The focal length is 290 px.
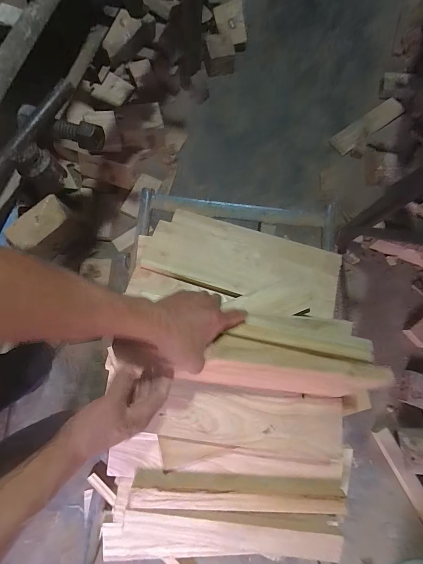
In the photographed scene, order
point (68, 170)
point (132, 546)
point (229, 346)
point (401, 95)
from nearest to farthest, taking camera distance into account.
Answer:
point (229, 346)
point (132, 546)
point (68, 170)
point (401, 95)

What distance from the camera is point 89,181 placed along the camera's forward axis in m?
1.24

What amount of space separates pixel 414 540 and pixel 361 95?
5.808 ft

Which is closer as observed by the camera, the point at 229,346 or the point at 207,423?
the point at 229,346

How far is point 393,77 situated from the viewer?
1.37 metres

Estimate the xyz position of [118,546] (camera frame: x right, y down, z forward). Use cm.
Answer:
(-18.9, 53.5, 59.3)

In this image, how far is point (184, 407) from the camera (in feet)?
1.69

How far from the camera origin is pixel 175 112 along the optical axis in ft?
4.55

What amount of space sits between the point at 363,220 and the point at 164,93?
1055mm

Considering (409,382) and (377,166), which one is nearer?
(409,382)

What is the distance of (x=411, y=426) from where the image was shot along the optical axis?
1.03m

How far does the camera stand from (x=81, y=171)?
1.19m

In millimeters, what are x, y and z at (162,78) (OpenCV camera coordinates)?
(-218, -908, 1315)

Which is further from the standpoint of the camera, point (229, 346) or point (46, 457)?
point (229, 346)

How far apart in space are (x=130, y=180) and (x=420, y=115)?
133.7cm

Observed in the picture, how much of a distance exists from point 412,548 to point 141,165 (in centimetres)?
169.4

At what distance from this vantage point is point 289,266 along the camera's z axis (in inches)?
25.12

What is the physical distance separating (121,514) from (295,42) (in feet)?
6.16

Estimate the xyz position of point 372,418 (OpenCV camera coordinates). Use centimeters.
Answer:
(58.3, 49.4, 106.8)

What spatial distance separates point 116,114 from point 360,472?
1630 millimetres

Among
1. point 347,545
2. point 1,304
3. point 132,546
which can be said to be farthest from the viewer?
point 347,545

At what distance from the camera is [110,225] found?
3.904 ft

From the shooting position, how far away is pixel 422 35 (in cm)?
141.1
